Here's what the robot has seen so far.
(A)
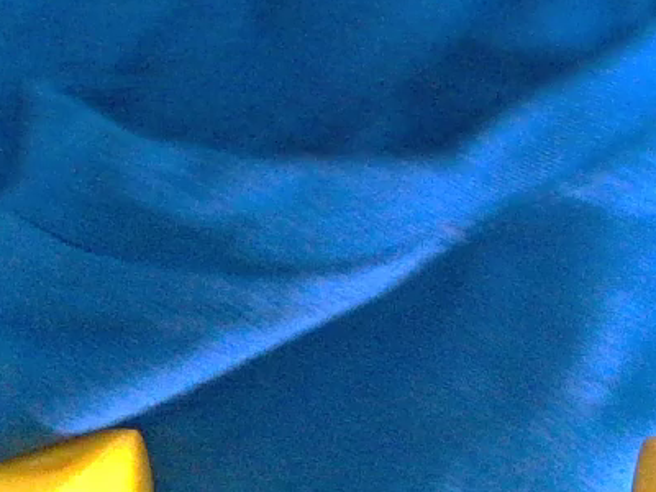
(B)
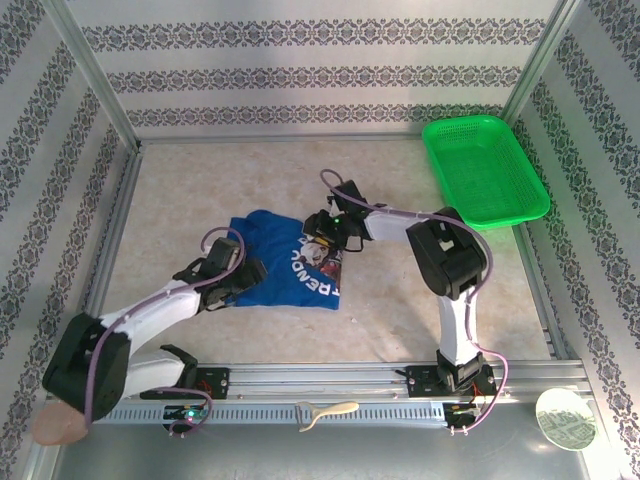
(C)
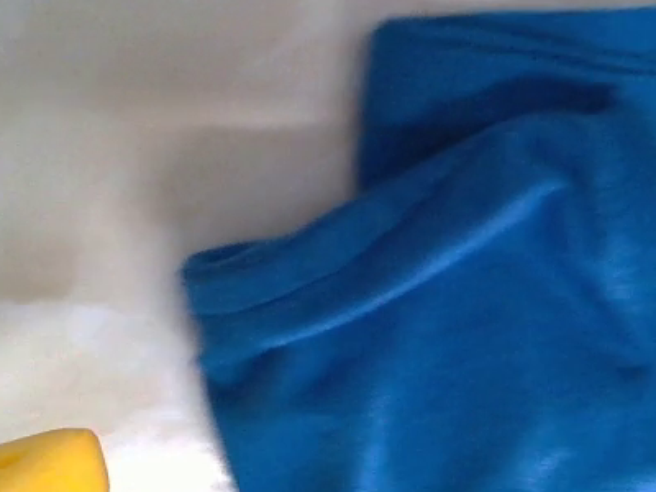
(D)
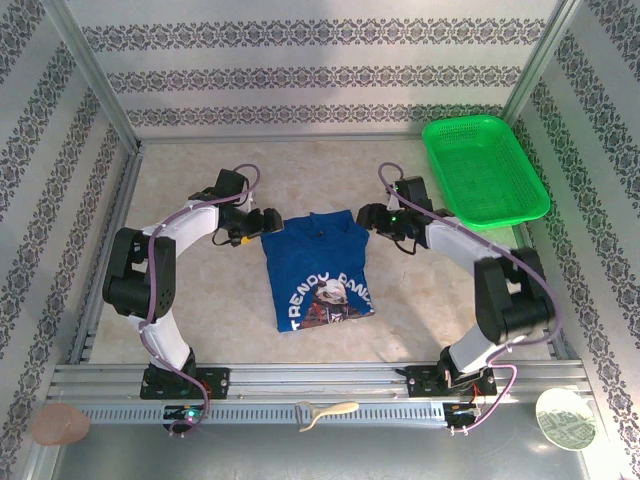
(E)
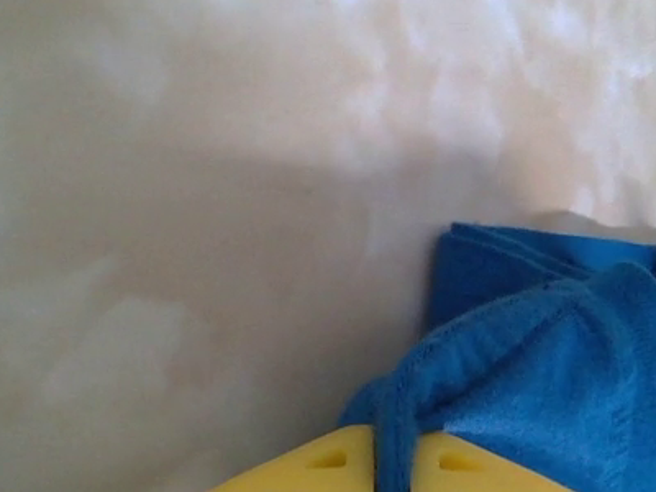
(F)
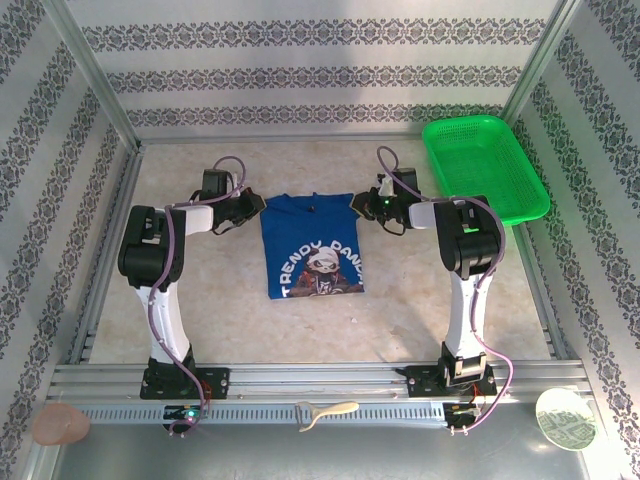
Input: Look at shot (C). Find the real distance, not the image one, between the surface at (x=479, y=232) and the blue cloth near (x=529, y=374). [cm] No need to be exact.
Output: 4
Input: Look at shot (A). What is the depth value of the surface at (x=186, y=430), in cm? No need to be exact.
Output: 10
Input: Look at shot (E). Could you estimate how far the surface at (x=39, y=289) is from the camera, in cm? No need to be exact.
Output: 9
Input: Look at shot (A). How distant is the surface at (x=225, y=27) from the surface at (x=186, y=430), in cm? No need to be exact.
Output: 6
